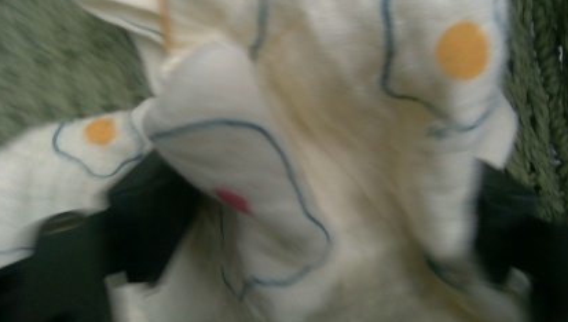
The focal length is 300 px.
[request] Could you estimate how far pixel 92,113 is from the camera in millimetres? A rough figure will do. Say it as you would aloud.
[reply] Ninety-three millimetres
[request] What's the camera depth reading for pixel 543,164 in millimetres? A rough figure will do. Say it as you would aloud.
[reply] One hundred fifteen millimetres
[request] Estimate depth: pixel 521,30. Report lengths in millimetres. A rough figure will do. Say it as you would aloud.
[reply] One hundred eight millimetres
[request] Estimate how far from the lens pixel 531,123 is. Report lengths in millimetres. A rough figure will do. Say it as you would aloud.
[reply] One hundred thirteen millimetres
[request] Need depth of pixel 561,105 from the camera. Report lengths in millimetres. A rough figure will do. Say it as you would aloud.
[reply] One hundred ten millimetres
[request] Please tell me the depth of pixel 19,32 as seen from the camera. Report lengths in millimetres. A rough figure will do. Say it as you would aloud.
[reply] Ninety-seven millimetres
